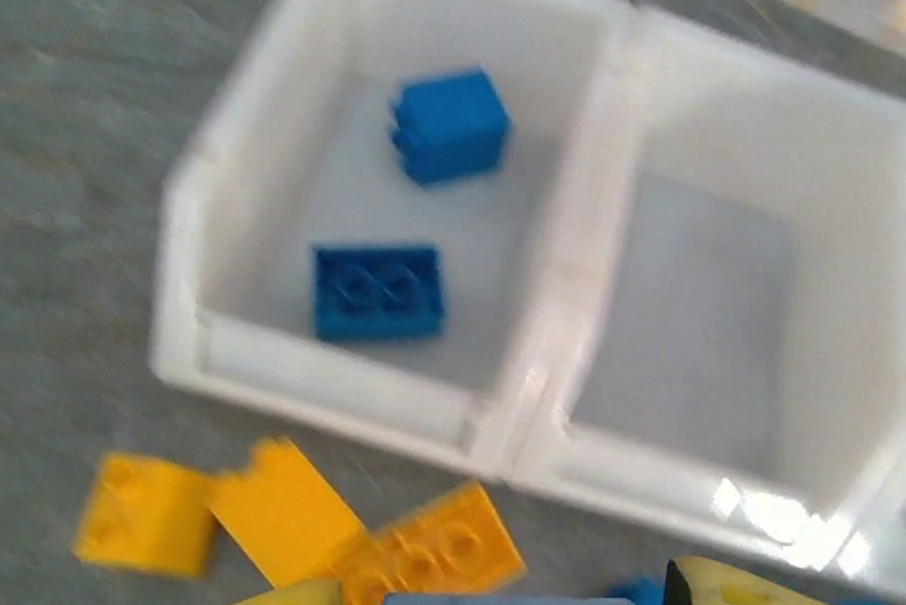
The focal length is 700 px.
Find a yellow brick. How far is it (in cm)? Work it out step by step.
Pixel: (145, 523)
Endpoints: (88, 505), (213, 526)
Size in pixels = sqrt((213 - 88)^2 + (526 - 505)^2) = 127 px
Physical size ≈ 3.7 cm
Distance = focal length * physical size / size in pixels = 700 * 3.7 / 127 = 20.4 cm
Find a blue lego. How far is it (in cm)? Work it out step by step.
Pixel: (450, 132)
Endpoints: (392, 140), (505, 113)
Size in pixels = sqrt((505 - 392)^2 + (140 - 113)^2) = 116 px
Physical size ≈ 4.8 cm
Distance = focal length * physical size / size in pixels = 700 * 4.8 / 116 = 29.0 cm
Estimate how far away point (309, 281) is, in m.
0.28
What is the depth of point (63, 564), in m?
0.23
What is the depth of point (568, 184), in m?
0.23
